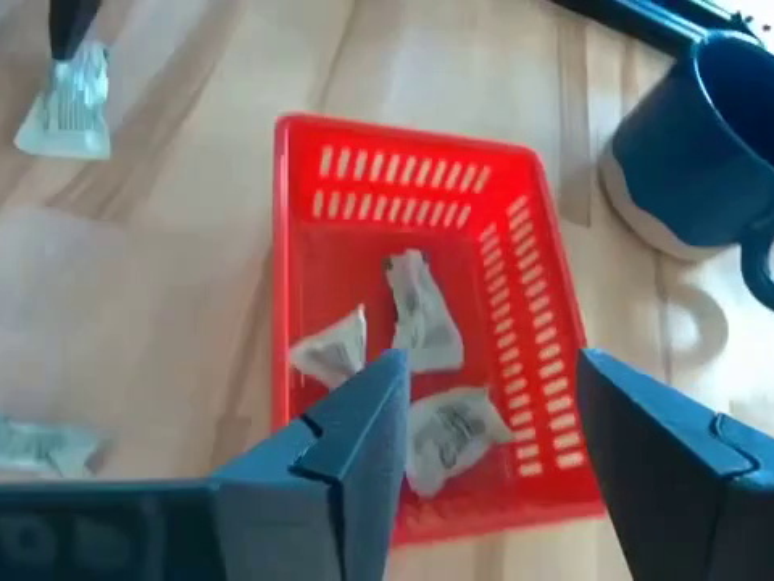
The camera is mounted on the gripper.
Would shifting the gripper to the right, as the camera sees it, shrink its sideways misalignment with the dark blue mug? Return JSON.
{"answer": "yes"}
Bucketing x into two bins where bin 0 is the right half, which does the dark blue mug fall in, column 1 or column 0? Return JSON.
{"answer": "column 0"}
